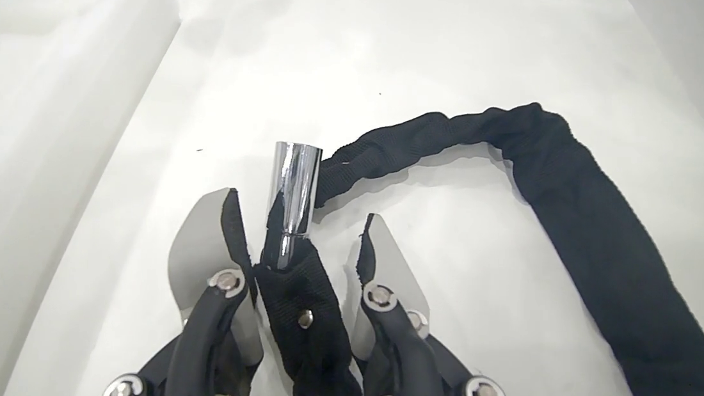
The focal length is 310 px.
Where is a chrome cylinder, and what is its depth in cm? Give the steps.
Position in the image: (295, 174)
Opposite edges: (283, 269), (299, 144)
Span in pixels = √((299 − 283)² + (269 − 144)²) = 126 px
Physical span ≈ 4.8 cm
Depth = focal length × physical span / span in pixels = 310 × 4.8 / 126 = 11.8 cm
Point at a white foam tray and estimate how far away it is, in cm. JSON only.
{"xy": [39, 57], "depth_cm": 15.8}
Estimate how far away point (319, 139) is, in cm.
17.7
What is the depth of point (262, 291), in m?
0.119
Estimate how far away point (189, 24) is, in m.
0.225
